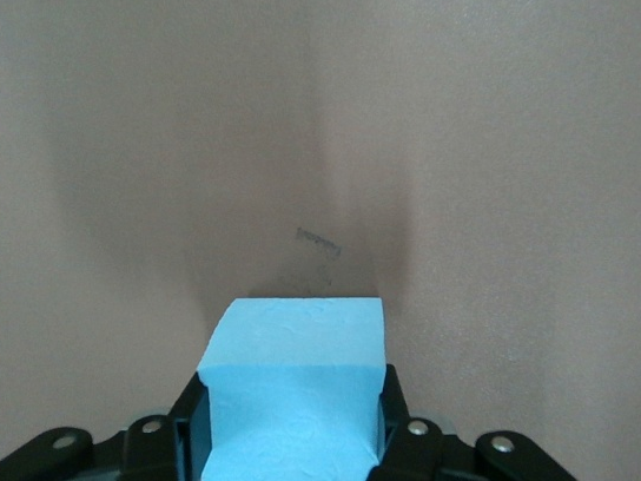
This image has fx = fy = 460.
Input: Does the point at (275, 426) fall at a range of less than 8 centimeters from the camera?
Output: no
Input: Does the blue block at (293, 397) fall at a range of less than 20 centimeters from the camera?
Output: yes
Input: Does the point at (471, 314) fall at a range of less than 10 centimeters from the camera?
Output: no
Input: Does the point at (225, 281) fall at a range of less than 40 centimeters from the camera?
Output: yes
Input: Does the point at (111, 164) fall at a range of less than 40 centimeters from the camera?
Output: yes
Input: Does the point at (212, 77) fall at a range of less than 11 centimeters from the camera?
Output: no
